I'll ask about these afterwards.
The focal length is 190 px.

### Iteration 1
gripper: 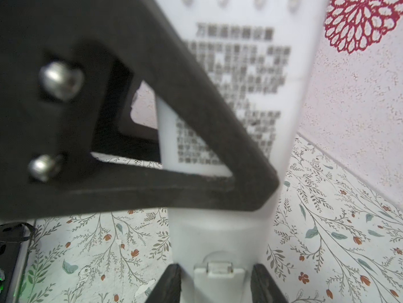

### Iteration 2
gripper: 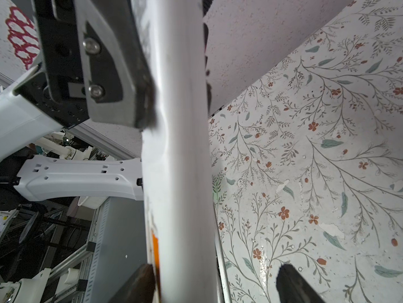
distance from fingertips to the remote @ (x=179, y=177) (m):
0.06
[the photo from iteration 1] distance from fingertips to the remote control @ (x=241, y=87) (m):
0.08
